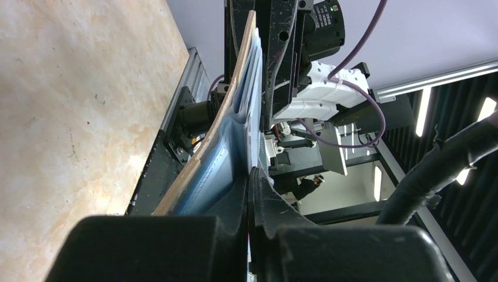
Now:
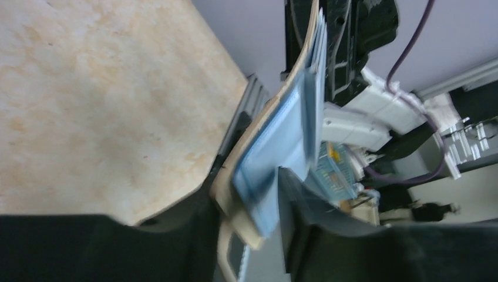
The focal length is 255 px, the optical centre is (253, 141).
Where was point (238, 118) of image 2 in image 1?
[179, 93]
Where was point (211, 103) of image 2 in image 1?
[156, 70]
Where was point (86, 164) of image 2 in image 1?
[13, 122]
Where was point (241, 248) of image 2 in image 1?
hidden
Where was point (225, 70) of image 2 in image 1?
[170, 36]
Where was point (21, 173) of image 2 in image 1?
out of view
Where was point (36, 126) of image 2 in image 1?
out of view
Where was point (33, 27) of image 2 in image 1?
out of view
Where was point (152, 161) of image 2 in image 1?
[96, 129]
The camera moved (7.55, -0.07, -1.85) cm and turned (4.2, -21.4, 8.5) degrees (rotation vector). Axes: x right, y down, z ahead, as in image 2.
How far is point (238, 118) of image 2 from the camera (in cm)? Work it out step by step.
Match in image 1: (179, 93)
Lens distortion: small
With the camera's turn undone = (179, 93) rotated by (-4.2, 21.4, -8.5) degrees = (272, 118)
Disparity in x = 272 - 238 = 34 px
Pixels from centre = 272 - 253 = 19 px
Depth = (focal length * move right - pixels from centre * move ahead) / disparity = (255 * 7.55 - 19 * (-1.85)) / 34 = (1925.25 - (-35.15)) / 34 = 1960.4 / 34 = 57.7 cm
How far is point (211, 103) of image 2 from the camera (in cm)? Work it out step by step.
Match in image 1: (156, 70)
Lens distortion: small
With the camera's turn undone = (156, 70) rotated by (-4.2, 21.4, -8.5) degrees = (249, 101)
Disparity in x = 249 - 211 = 38 px
Pixels from centre = 249 - 253 = -4 px
Depth = (focal length * move right - pixels from centre * move ahead) / disparity = (255 * 7.55 - (-4) * (-1.85)) / 38 = (1925.25 - 7.4) / 38 = 1917.85 / 38 = 50.5 cm
